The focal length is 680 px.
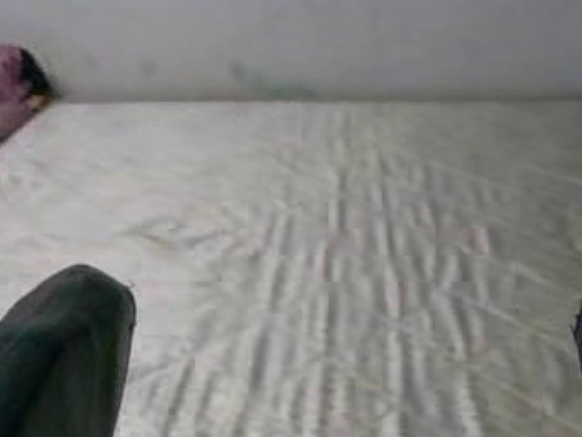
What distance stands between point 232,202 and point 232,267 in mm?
179

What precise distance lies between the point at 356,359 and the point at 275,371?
83 mm

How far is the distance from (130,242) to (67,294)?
850 millimetres

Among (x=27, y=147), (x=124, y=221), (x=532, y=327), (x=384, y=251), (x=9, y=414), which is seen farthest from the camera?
(x=27, y=147)

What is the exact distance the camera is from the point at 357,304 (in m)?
0.768

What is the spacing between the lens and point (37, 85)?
1404 mm

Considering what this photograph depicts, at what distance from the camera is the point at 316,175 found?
42.32 inches

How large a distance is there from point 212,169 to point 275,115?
255 millimetres

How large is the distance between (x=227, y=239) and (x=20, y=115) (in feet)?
2.105

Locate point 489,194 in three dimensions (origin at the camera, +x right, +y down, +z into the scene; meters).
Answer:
(0.289, -0.033, 0.995)

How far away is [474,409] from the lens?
2.027 feet

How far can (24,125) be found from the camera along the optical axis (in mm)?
1329

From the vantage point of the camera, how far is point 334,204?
98.7 cm

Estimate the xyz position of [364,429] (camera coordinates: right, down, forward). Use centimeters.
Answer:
(6.6, 19.1, 60.1)

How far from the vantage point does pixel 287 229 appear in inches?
36.49

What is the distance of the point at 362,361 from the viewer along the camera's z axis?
683mm

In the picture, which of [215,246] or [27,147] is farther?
[27,147]

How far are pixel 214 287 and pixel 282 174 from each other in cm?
32.4

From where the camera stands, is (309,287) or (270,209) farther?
(270,209)

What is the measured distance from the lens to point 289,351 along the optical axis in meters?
0.700

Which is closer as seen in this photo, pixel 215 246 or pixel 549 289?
pixel 549 289

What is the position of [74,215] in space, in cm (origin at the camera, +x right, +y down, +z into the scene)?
(-31.1, -0.2, 98.9)

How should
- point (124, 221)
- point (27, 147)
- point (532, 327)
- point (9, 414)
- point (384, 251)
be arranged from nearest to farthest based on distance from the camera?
1. point (9, 414)
2. point (532, 327)
3. point (384, 251)
4. point (124, 221)
5. point (27, 147)
